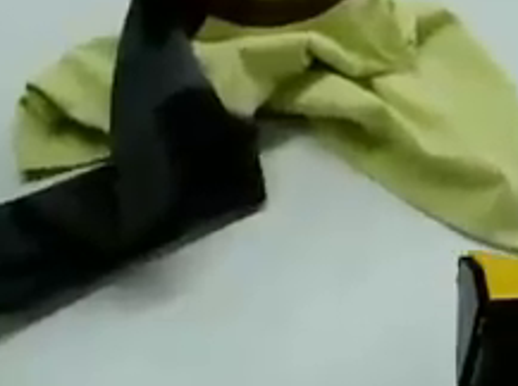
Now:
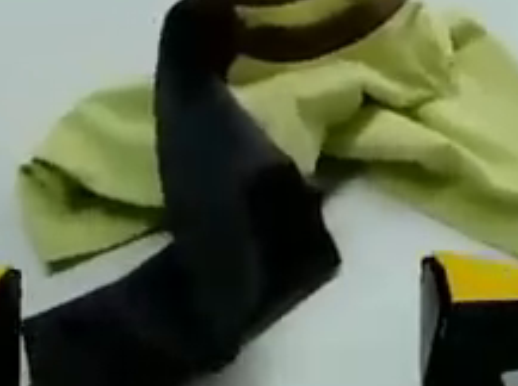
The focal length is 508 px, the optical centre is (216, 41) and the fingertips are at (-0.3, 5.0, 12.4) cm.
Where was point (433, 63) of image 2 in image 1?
[390, 40]
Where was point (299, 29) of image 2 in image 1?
out of view
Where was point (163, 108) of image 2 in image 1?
[124, 50]
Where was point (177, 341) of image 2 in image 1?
[105, 237]
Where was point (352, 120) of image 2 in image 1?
[298, 78]
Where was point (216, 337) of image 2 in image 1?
[125, 232]
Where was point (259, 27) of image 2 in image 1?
out of view
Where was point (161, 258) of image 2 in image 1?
[105, 167]
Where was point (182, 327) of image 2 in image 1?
[107, 221]
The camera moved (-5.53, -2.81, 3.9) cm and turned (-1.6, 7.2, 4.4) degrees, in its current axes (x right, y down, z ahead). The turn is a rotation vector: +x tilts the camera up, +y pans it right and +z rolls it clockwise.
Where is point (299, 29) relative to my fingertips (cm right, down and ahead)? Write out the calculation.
Same point in image 1: out of view, so can't triangulate
Depth by eye: about 27.0 cm
Right of the camera = (x - centre x) * depth / focal length = (299 - 216) * 27.0 / 508 = 4.4 cm
Down from the camera = (y - centre y) * depth / focal length = (29 - 41) * 27.0 / 508 = -0.6 cm
Offset = (right, down, depth) - fingertips = (4.4, -0.6, 27.0) - (-0.3, 5.0, 12.4) = (4.7, -5.6, 14.6) cm
Would closing now pinch that exact spot? no
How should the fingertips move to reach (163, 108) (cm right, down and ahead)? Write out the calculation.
Same point in image 1: (124, 50)
Lens distortion: small
Corrected for the turn = (124, 50) rotated by (1.6, -7.2, -4.4) degrees = (57, 46)
Shift in x = 57 - 163 = -106 px
Pixels from centre = 57 - 216 = -159 px
Depth = (focal length * move right - pixels from centre * move ahead) / shift = (508 * (-5.53) - (-159) * 3.9) / (-106) = (-2809.24 - (-620.1)) / (-106) = -2189.14 / (-106) = 20.7 cm
Right of the camera = (x - centre x) * depth / focal length = (163 - 216) * 20.7 / 508 = -2.2 cm
Down from the camera = (y - centre y) * depth / focal length = (108 - 41) * 20.7 / 508 = 2.7 cm
Offset = (right, down, depth) - fingertips = (-2.2, 2.7, 20.7) - (-0.3, 5.0, 12.4) = (-1.9, -2.3, 8.3) cm
Would closing now pinch that exact spot? no
